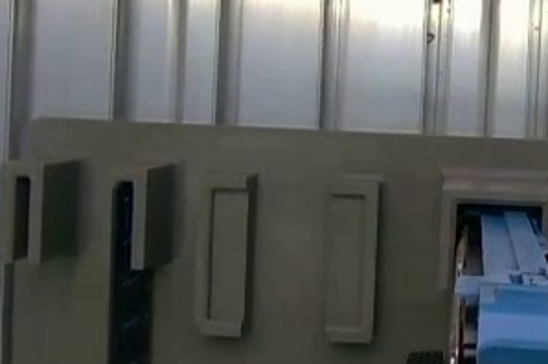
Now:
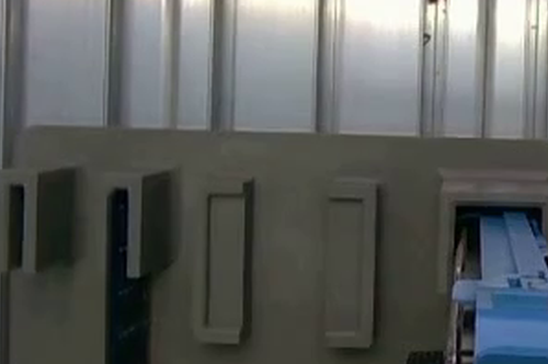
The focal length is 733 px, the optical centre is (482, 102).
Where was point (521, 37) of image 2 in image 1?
[524, 38]
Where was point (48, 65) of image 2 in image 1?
[55, 58]
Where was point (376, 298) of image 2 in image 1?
[376, 294]
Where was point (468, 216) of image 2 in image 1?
[469, 213]
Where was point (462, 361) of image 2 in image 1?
[464, 353]
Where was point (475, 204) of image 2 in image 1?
[476, 202]
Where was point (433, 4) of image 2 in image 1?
[437, 4]
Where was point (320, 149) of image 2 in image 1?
[323, 146]
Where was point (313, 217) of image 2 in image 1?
[315, 213]
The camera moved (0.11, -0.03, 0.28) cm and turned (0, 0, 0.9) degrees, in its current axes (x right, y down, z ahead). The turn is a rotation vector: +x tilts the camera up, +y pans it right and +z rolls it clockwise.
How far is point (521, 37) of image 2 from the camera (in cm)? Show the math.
In image 1: (524, 38)
Lens distortion: small
Without the rotation = (524, 38) rotated by (0, 0, -0.9) degrees = (523, 37)
Disparity in x = 523 - 521 = 2 px, too small to triangulate
Depth ≈ 28.0 cm
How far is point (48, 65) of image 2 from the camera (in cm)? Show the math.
In image 1: (55, 58)
Lens distortion: too large to triangulate
Depth ≈ 27.7 cm
